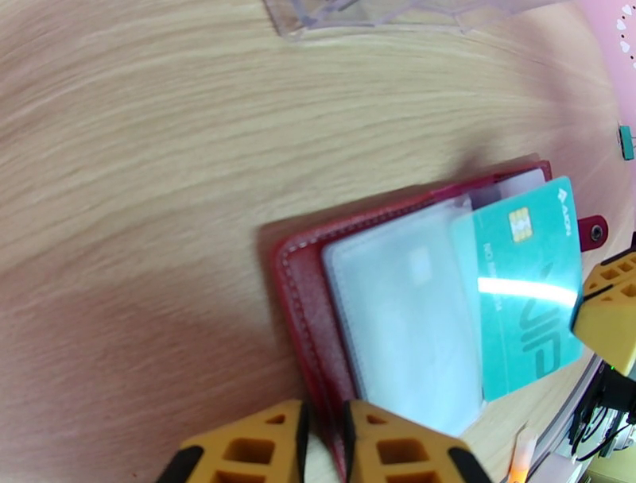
Find the depth of the teal credit card @ (x=525, y=278). Measure in mm.
=> approx. 106 mm
What's the front-to-back distance from the red cover @ (x=305, y=287) to the point at (x=595, y=271), relative to the camera in mm?
=> approx. 34 mm
Give an estimate of the distance between the red cover @ (x=305, y=287) and the teal credit card @ (x=525, y=278). Measure in mm.
=> approx. 83 mm
Where along the depth axis is the point at (x=87, y=317), counting from the camera in mm?
=> approx. 66 mm
